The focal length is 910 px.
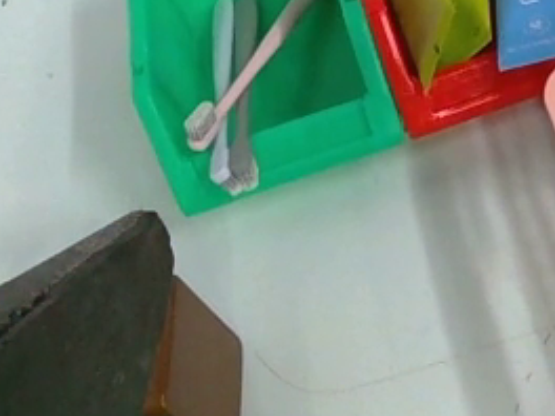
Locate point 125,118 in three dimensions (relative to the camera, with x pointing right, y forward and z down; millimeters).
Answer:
(-90, 571, -55)

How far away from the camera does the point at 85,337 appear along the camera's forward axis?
12.0 centimetres

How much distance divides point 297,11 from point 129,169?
5.28 inches

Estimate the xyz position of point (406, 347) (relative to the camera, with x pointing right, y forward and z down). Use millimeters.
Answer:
(62, 428, 65)

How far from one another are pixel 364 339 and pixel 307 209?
0.275 ft

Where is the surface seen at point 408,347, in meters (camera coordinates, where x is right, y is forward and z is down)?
(0.062, 0.427, 0.065)

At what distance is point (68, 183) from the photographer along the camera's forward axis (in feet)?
1.829

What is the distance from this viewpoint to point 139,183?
0.539 metres

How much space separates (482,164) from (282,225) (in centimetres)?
11.0

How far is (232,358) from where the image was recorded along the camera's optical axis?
441mm

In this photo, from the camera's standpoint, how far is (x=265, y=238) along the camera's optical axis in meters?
0.488

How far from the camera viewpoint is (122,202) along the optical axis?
535 mm

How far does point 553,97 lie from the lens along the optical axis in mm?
369

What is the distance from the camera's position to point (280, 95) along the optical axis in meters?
0.533

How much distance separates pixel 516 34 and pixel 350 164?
117 mm

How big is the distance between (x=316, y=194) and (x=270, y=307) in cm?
6.8

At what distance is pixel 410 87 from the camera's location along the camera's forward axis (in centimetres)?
44.4
